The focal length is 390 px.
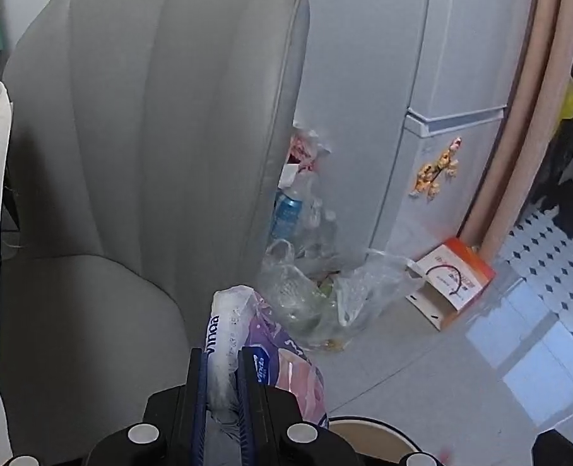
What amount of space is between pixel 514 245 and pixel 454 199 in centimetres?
63.1

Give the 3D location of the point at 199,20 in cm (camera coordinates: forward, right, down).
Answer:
(36.0, -8.2, -22.6)

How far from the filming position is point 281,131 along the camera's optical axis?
0.296 m

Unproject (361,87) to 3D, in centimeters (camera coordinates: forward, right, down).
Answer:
(86.5, 18.7, -34.2)

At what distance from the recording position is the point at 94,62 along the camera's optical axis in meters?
0.437

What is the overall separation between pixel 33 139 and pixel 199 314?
0.362 meters

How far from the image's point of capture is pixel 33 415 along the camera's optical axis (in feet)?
1.206

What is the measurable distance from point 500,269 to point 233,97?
4.456 ft

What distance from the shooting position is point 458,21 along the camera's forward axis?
626mm

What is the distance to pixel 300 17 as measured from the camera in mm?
305

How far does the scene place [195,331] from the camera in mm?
449

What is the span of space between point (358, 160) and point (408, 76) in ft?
0.915

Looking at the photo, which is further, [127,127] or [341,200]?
[341,200]

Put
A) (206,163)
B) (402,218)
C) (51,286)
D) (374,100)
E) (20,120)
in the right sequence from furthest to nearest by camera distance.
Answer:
(402,218)
(374,100)
(51,286)
(20,120)
(206,163)

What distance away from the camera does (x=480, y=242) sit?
125.3 centimetres

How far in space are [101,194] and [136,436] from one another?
20.49 inches

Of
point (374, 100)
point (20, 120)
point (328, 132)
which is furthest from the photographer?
point (328, 132)

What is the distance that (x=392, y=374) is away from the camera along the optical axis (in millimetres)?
964

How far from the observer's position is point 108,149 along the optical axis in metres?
0.481

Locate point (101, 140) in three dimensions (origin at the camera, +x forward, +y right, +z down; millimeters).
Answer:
(478, -248, -131)

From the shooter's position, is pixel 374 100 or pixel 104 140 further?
pixel 374 100

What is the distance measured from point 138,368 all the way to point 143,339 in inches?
1.77

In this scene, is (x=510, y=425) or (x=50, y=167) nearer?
(x=50, y=167)
